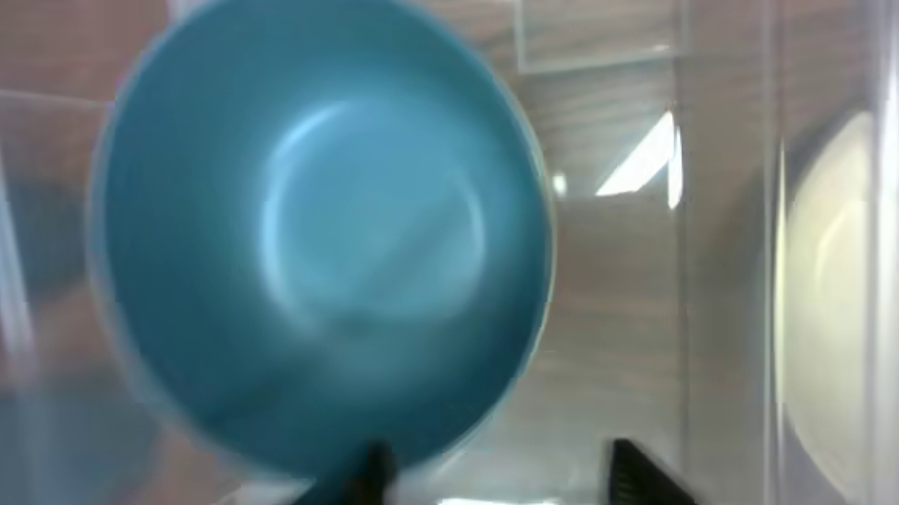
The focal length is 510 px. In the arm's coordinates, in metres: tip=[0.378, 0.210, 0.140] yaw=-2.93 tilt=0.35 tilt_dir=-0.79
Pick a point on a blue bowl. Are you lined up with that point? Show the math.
Blue bowl: at (323, 249)
Spot straight below the gripper: (551, 313)
Offset right in the picture ≈ -0.100 m
Offset up in the picture ≈ 0.030 m
Picture right, in the arm's axes = (cos(yaw), sin(yaw)) = (cos(-2.93), sin(-2.93)) = (-0.978, -0.210)
Picture up, in the arm's axes = (-sin(yaw), cos(yaw)) = (0.210, -0.978)
Move = offset right × picture right + offset up × picture up = -0.100 × (-0.978, -0.210) + 0.030 × (0.210, -0.978) = (0.104, -0.008) m
Target = tip + move = (0.378, 0.210) + (0.104, -0.008) = (0.482, 0.202) m
Distance to move = √(0.104² + (-0.008)²) = 0.104 m
Lined up (within 0.02 m)? 0.104 ≥ 0.02, so no
